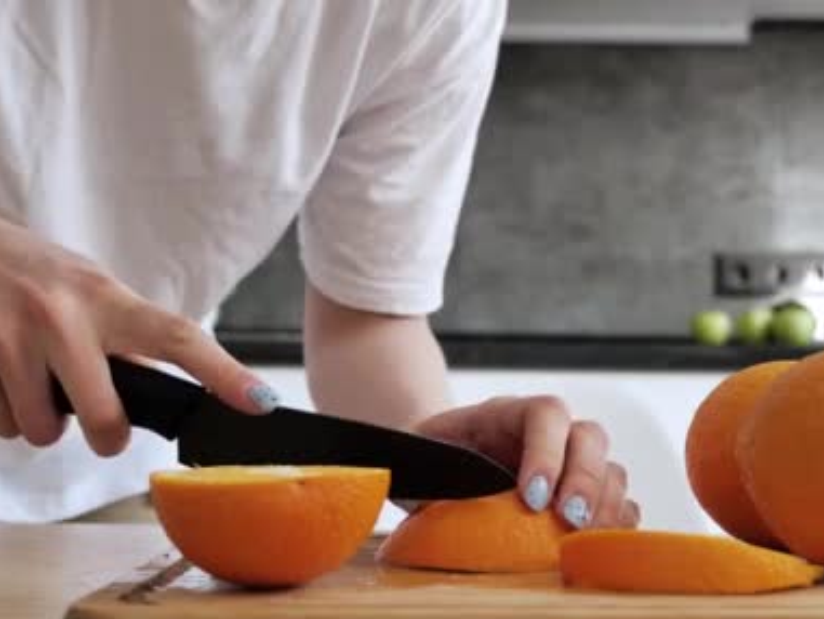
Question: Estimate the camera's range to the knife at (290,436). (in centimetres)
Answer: 86.5

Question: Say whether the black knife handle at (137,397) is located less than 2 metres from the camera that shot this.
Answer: Yes

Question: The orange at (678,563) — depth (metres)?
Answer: 0.766

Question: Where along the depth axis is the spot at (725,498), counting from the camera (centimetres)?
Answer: 87.7

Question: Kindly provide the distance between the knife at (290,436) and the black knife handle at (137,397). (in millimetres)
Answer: 60

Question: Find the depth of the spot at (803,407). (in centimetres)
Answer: 79.4

